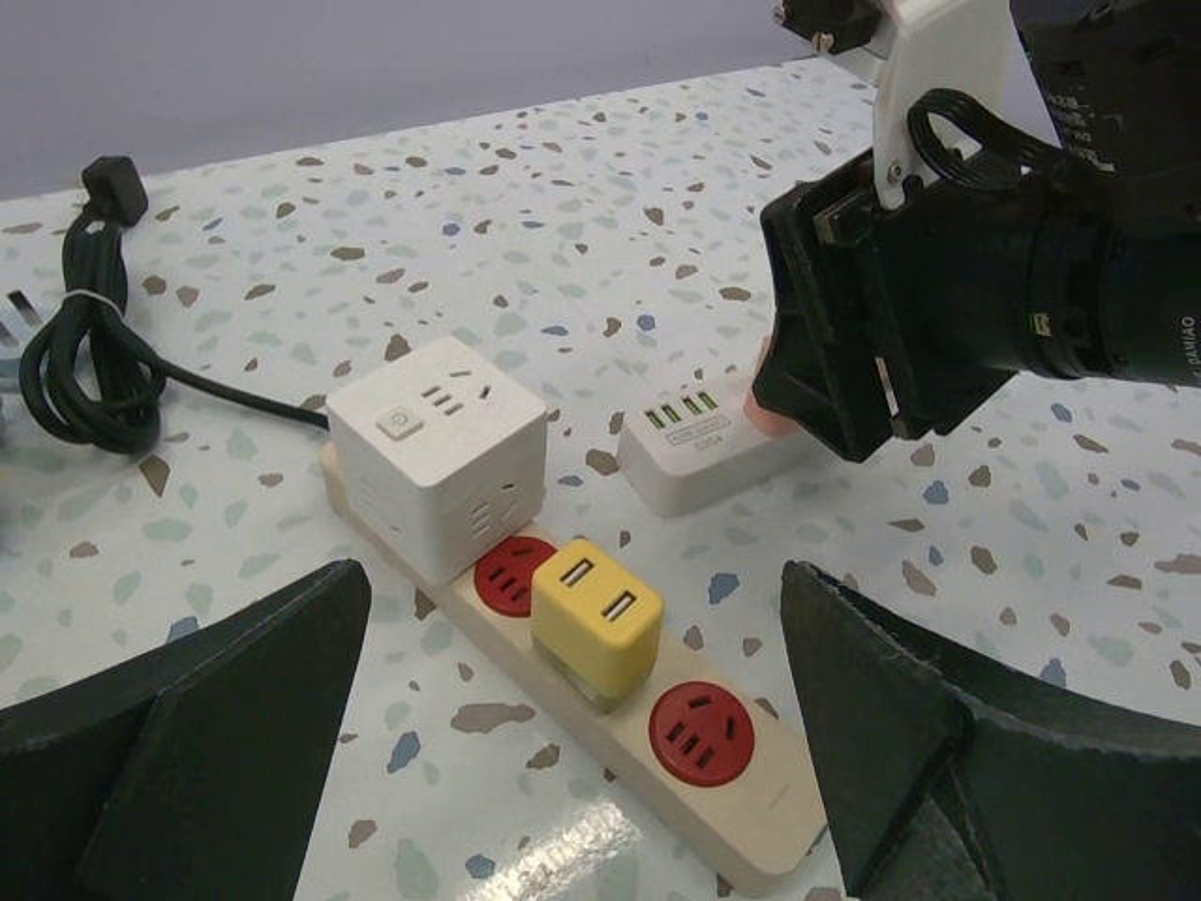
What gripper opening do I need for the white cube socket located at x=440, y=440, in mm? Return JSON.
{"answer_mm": 83}
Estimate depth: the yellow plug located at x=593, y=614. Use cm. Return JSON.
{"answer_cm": 22.4}
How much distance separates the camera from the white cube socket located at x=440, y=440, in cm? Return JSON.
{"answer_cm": 24.9}
